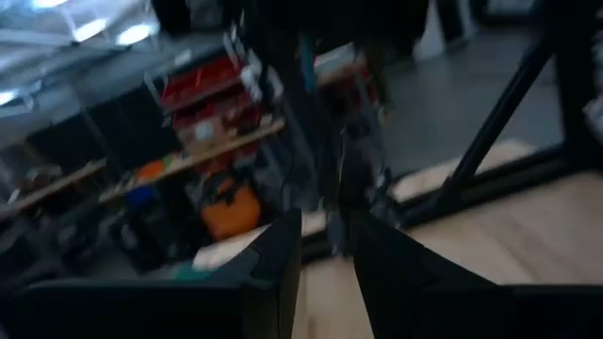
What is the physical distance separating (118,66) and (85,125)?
90.3cm

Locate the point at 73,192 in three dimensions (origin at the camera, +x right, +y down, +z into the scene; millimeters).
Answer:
(-2481, 219, 3250)

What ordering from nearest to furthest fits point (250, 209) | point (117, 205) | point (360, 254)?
point (360, 254)
point (250, 209)
point (117, 205)

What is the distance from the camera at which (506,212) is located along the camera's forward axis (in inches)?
17.92

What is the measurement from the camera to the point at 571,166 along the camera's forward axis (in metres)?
0.476

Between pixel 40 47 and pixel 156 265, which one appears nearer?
pixel 156 265

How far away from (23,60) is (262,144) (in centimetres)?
367.2

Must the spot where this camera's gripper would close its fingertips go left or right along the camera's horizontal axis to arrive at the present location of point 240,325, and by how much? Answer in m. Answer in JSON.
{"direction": "left", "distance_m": 0.017}

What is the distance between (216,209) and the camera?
248.4 centimetres

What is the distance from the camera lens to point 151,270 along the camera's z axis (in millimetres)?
2725

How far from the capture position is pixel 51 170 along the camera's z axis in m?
3.328

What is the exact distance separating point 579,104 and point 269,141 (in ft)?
8.072

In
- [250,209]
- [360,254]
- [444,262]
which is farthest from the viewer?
[250,209]

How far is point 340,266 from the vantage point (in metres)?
0.496

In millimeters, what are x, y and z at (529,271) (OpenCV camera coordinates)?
(266, 117, 356)

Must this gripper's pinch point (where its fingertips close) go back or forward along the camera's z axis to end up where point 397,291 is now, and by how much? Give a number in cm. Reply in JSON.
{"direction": "back", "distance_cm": 4.1}

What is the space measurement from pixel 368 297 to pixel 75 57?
516.8cm

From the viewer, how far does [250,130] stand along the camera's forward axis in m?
2.654

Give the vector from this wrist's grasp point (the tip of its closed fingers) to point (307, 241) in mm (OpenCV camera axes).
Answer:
(-2, 110, 460)

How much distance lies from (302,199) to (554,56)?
7.686ft

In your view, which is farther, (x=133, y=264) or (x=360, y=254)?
(x=133, y=264)

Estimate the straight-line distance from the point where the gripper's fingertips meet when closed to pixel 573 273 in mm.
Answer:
375

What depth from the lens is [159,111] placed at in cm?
392.5

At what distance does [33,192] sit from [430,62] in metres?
5.842

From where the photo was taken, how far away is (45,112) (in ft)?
13.341

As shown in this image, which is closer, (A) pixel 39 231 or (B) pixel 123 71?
(A) pixel 39 231

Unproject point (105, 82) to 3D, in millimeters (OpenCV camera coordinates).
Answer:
(-2672, -1210, 4068)
